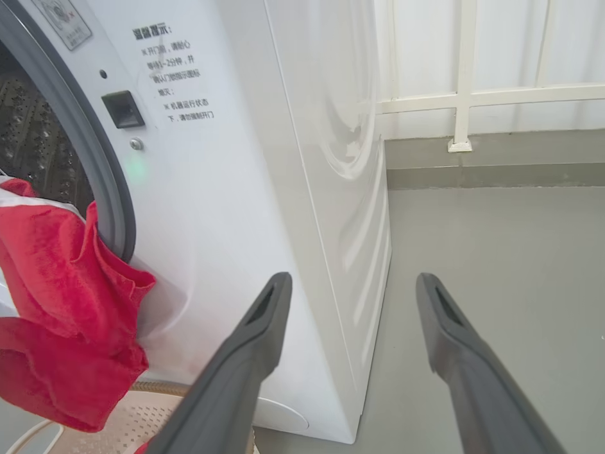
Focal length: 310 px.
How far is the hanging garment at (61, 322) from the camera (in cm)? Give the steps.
Actual span ~ 20.8 cm
Opposite edges: (53, 420), (71, 204)
Apparent span = sqrt((71 - 53)**2 + (420 - 204)**2) = 217 px
Depth = focal length * actual span / apparent span = 310 * 20.8 / 217 = 29.7 cm
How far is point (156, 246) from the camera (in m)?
0.291
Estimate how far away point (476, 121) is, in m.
1.146
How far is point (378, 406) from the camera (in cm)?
51.6
